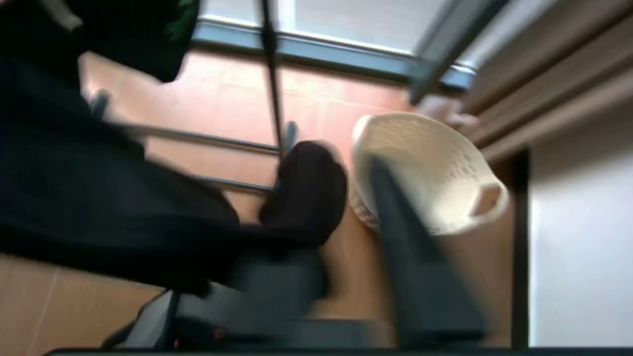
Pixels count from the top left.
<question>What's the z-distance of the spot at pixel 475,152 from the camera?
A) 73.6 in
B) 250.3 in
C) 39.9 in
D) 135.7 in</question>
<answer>C)</answer>
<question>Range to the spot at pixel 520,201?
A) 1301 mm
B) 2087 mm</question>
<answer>A)</answer>
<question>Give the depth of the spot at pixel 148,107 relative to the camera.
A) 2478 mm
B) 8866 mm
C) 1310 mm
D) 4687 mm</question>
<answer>C)</answer>
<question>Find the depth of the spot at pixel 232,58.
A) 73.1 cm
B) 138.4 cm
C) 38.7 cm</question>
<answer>B)</answer>
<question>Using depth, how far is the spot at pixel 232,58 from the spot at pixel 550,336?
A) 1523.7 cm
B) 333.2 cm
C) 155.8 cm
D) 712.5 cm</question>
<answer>C)</answer>
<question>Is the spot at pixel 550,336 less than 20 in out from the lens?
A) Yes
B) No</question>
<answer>B)</answer>
